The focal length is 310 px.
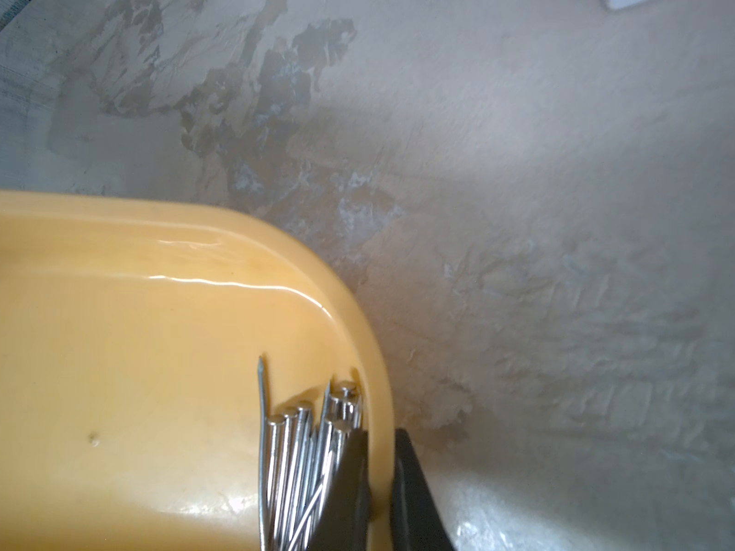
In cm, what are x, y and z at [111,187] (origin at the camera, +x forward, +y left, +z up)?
(23.3, 18.7, 6.0)

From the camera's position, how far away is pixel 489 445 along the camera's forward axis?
10.7 cm

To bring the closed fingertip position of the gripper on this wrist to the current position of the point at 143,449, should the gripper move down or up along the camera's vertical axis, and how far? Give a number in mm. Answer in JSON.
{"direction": "down", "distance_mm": 23}

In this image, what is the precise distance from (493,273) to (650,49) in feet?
0.258

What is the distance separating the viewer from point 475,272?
0.112 meters

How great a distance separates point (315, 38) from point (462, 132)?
0.302 ft

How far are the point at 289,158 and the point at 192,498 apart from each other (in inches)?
5.89

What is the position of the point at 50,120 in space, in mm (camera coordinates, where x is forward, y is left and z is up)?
(290, 289, 132)

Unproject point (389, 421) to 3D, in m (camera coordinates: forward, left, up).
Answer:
(0.080, -0.006, -0.035)

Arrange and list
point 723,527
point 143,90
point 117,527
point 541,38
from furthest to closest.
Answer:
point 143,90
point 117,527
point 541,38
point 723,527

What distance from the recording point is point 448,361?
115 millimetres

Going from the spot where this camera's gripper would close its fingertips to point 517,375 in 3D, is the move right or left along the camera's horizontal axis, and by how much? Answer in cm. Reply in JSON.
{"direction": "right", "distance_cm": 4.7}

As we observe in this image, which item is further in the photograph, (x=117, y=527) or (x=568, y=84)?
(x=117, y=527)

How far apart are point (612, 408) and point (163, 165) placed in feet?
0.842

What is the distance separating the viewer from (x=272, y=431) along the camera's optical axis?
13.0 centimetres

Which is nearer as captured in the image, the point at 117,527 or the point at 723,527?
the point at 723,527

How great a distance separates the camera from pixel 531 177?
0.105 meters

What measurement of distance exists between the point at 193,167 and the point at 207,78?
0.051m

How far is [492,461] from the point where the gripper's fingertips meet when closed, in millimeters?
42

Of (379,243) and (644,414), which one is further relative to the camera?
(379,243)

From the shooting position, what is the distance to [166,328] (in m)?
0.142

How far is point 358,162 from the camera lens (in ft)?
0.450

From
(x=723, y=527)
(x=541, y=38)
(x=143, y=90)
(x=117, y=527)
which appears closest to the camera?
(x=723, y=527)

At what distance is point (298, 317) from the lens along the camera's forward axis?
133 mm

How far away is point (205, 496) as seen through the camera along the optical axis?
136 millimetres

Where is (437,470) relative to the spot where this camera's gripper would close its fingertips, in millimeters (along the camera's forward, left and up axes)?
(18, -22, -18)

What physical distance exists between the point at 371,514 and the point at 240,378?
0.084 metres
